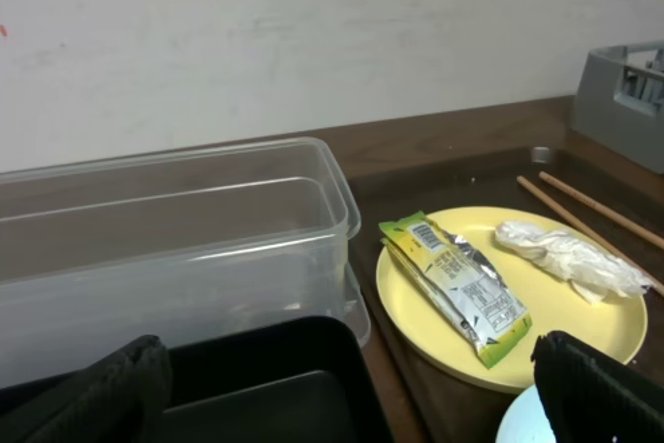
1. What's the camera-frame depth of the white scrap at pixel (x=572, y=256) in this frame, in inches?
12.6 in
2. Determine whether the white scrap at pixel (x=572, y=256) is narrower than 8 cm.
yes
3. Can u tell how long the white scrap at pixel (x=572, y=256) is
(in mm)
107 mm
